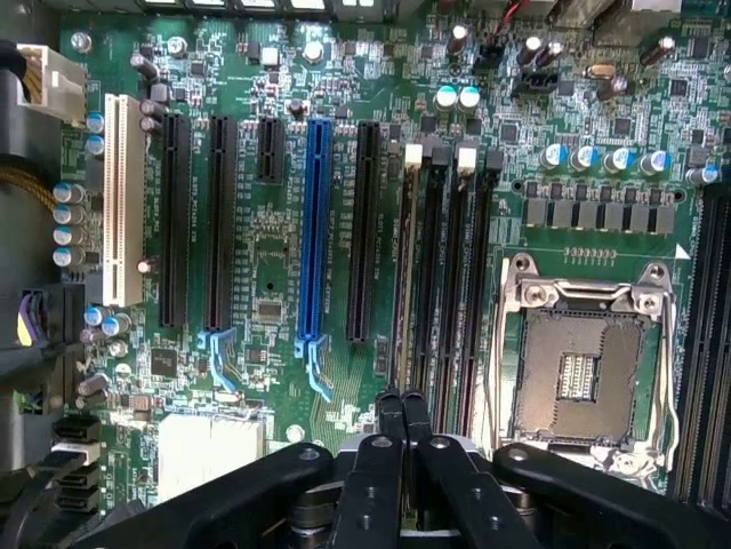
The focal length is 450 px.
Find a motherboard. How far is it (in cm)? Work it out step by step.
Location: (442, 203)
Opposite edges: (57, 262), (697, 242)
Size in pixels = √((697 − 57)² + (262 − 242)²) = 640 px
True size ≈ 27.0 cm
Distance from the camera = focal length × true size / size in pixels = 450 × 27.0 / 640 = 19.0 cm
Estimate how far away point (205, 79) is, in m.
0.19
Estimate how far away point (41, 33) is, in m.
0.19
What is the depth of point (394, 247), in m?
0.19
